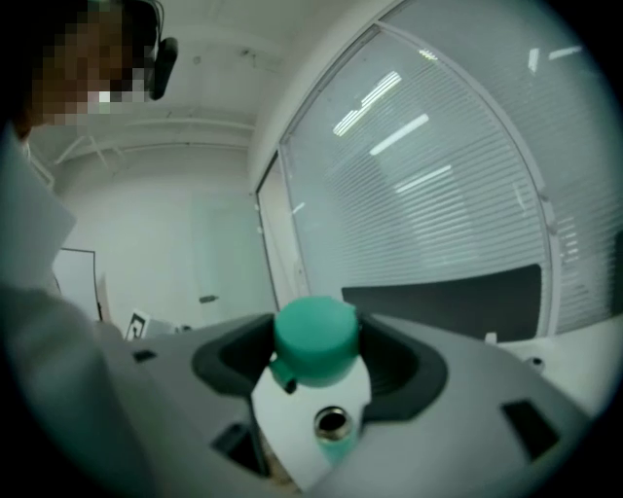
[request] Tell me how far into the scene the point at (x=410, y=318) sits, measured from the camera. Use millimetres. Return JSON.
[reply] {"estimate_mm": 480}
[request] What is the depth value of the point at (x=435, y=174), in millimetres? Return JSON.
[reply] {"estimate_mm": 390}
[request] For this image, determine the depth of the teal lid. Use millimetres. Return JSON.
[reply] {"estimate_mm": 77}
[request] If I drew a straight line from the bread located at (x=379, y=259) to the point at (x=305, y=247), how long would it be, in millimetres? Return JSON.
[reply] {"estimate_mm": null}
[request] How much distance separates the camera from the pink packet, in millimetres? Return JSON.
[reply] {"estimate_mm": null}
